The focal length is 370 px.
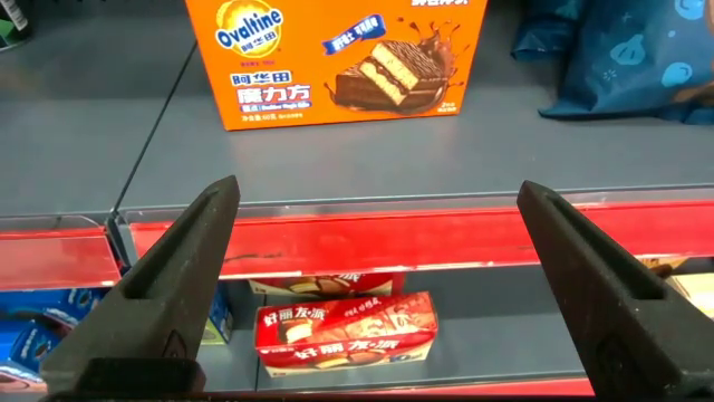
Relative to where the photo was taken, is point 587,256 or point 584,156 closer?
point 587,256

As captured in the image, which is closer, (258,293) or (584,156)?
(584,156)

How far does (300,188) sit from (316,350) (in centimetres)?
32.0

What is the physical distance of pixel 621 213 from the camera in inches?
8.59

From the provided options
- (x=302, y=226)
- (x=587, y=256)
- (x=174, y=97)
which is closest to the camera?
(x=587, y=256)

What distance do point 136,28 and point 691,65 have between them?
46.3 cm

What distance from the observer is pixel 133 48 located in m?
0.344

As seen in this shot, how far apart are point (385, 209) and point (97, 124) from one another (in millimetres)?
227

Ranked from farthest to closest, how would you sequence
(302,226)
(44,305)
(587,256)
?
(44,305) > (302,226) > (587,256)

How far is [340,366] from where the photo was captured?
523 mm

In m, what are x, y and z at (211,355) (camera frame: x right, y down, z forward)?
(-0.218, 0.231, 0.545)

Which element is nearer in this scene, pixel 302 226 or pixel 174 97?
pixel 302 226

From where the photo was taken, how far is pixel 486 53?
33.6 cm

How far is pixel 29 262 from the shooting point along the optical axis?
0.711ft

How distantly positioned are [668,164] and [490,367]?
406 mm

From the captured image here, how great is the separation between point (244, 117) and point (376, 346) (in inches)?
14.05

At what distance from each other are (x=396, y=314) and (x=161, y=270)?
0.432 meters

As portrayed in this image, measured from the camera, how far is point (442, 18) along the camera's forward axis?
22.0cm

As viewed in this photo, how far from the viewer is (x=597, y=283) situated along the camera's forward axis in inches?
3.24

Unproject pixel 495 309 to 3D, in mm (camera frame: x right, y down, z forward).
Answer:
(226, 176, 591)

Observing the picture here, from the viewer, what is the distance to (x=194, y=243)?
0.090 m

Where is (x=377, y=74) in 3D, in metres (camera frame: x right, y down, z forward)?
(0.014, -0.084, 0.241)

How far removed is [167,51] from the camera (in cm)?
34.0
